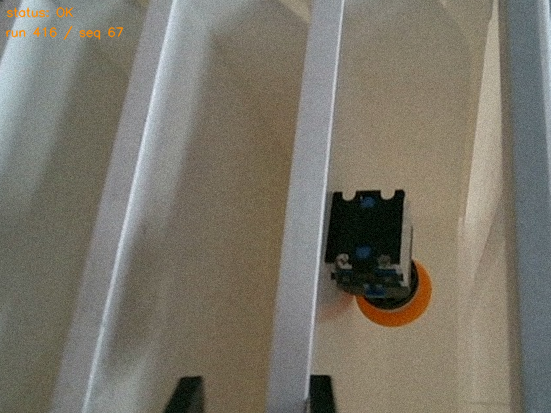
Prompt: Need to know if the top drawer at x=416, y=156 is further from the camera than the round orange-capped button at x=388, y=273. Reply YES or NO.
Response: YES

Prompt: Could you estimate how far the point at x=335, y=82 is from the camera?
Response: 17.0 cm

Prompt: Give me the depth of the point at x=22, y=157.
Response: 21.6 cm

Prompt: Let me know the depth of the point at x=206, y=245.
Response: 22.6 cm

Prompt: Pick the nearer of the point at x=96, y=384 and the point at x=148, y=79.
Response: The point at x=96, y=384

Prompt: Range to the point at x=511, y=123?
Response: 14.2 cm

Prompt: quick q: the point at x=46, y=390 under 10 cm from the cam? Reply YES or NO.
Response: NO

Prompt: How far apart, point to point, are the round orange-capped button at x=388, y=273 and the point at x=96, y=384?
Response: 10.8 cm

